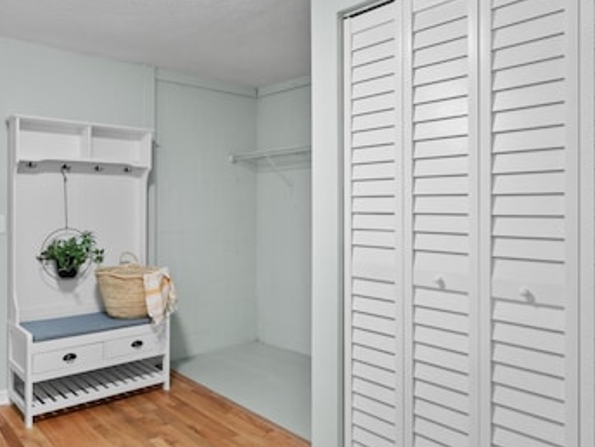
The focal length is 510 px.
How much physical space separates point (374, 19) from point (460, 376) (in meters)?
1.44

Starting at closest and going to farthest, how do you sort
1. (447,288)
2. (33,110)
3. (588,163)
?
(588,163), (447,288), (33,110)

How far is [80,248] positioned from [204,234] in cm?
117

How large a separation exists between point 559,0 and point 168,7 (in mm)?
1821

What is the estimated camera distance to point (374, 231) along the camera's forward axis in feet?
7.11

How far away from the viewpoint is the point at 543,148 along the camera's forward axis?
5.54 ft

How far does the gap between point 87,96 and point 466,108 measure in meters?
2.57

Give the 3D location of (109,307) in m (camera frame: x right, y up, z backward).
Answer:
(-1.20, -0.53, -3.17)

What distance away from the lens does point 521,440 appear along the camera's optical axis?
5.81 ft

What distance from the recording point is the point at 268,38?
315cm

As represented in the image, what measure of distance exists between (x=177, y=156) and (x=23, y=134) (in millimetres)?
1179

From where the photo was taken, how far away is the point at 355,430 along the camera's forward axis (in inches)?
89.5

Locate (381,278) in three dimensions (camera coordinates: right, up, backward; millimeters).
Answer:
(336, -222, -2148)

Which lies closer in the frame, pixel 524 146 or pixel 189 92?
pixel 524 146

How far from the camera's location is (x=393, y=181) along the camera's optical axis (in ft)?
6.83

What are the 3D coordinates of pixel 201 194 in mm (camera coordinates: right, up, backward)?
(-799, 236, -4127)

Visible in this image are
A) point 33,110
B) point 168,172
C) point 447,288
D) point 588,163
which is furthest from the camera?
point 168,172

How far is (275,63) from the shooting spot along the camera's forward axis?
369 cm

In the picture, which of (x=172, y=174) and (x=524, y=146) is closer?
(x=524, y=146)

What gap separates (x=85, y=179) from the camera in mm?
3376

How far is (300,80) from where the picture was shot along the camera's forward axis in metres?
4.11

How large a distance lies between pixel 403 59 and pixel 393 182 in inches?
18.9
